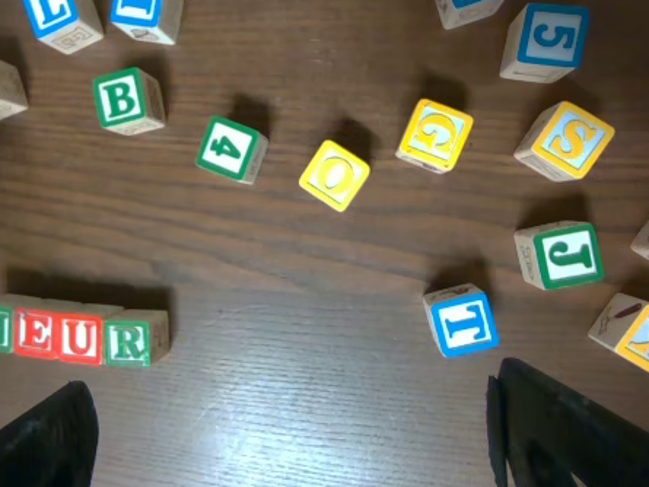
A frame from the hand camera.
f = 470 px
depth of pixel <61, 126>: 29.8 cm
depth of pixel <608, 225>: 27.9 cm
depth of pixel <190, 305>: 30.1 cm
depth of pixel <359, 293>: 29.2 cm
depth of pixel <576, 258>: 25.3 cm
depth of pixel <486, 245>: 28.5 cm
